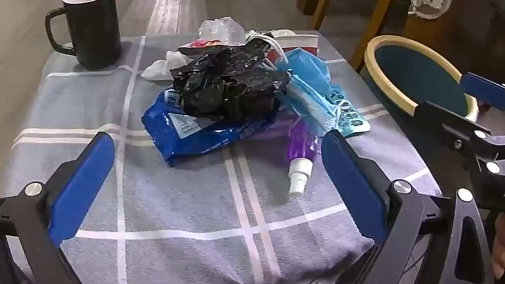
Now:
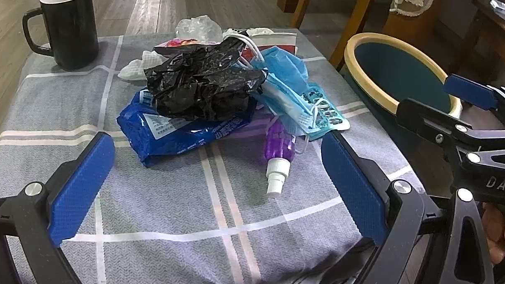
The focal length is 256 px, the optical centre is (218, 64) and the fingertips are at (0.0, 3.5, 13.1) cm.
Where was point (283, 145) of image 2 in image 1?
[306, 145]
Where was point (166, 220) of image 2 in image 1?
[189, 218]
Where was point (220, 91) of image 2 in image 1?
[247, 91]
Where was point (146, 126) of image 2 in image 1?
[171, 125]
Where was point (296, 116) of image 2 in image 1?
[320, 117]
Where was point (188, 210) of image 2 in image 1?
[212, 209]
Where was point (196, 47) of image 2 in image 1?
[221, 48]
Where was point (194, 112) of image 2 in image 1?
[220, 111]
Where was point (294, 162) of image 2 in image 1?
[316, 162]
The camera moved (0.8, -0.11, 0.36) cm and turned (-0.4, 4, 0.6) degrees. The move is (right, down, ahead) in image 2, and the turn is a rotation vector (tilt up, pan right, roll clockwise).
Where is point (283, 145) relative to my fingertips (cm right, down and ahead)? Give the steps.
In image 1: (306, 145)
Lens distortion: small
Corrected for the turn = (306, 145) rotated by (0.4, -4, -0.6) degrees = (287, 141)
Disparity in x = 287 - 283 = 4 px, too small to triangulate
Estimated depth: about 24.6 cm
Right of the camera: about 6.6 cm
Down from the camera: about 8.2 cm
From the fingertips = (right, down, depth) - fingertips = (6.6, 8.2, 24.6) - (0.0, 3.5, 13.1) = (6.6, 4.7, 11.5) cm
Between the fingers? no
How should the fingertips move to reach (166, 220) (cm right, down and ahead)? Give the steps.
In image 1: (189, 218)
Lens distortion: too large to triangulate
Estimated depth: about 19.5 cm
Right of the camera: about -4.7 cm
Down from the camera: about 13.8 cm
From the fingertips = (right, down, depth) - fingertips = (-4.7, 13.8, 19.5) - (0.0, 3.5, 13.1) = (-4.7, 10.3, 6.4) cm
Between the fingers? no
